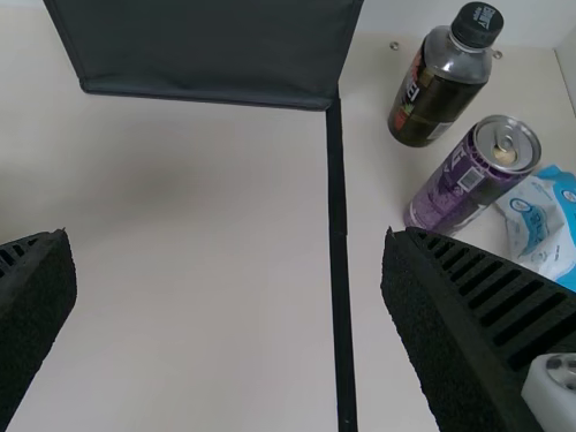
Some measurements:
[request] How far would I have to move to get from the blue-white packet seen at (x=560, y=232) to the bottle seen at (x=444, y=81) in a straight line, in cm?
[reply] 17.9
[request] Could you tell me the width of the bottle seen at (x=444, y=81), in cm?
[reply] 7.0
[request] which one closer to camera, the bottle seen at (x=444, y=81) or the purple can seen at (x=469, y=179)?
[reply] purple can
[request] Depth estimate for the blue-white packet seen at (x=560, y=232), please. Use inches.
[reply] 16.6
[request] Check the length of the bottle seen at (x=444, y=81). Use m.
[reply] 0.164
